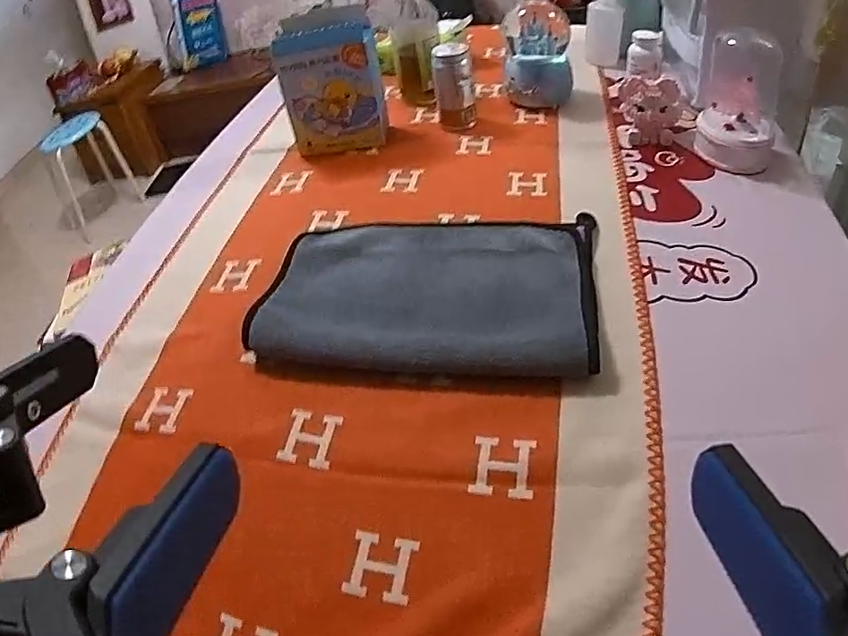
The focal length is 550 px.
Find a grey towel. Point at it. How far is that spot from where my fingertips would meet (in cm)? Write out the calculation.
Where the fingertips would meet: pixel (469, 439), depth: about 12.9 cm
Grey towel: pixel (390, 296), depth: about 48.6 cm
Forward = object depth - fingertip depth = 48.6 - 12.9 = 35.7 cm
Right of the fingertips: about -6.8 cm
Down from the fingertips: about -2.9 cm
Distance = sqrt(forward^2 + right^2 + down^2) = sqrt(35.7^2 + (-6.8)^2 + (-2.9)^2) = 36.5 cm
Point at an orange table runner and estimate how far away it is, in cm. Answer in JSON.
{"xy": [385, 567], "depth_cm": 32.1}
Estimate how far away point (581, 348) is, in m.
0.404
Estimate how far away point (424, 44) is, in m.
0.733
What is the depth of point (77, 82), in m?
2.035
